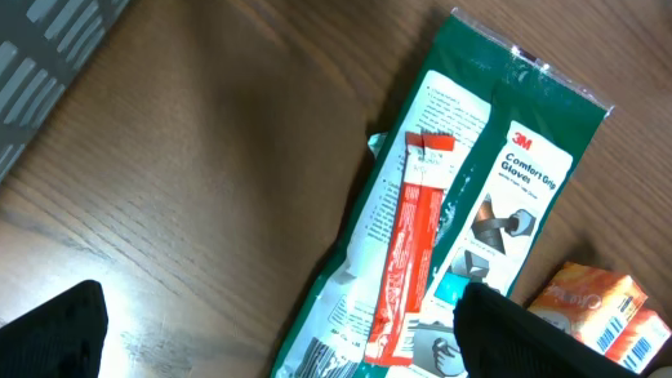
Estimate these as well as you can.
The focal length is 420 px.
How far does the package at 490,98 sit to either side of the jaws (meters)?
0.141 m to the right or so.
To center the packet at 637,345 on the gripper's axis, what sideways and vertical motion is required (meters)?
Move the gripper 0.247 m to the right and 0.169 m down.
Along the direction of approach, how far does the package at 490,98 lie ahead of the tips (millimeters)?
194 mm along the approach axis.
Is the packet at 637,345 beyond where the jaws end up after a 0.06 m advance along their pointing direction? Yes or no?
yes
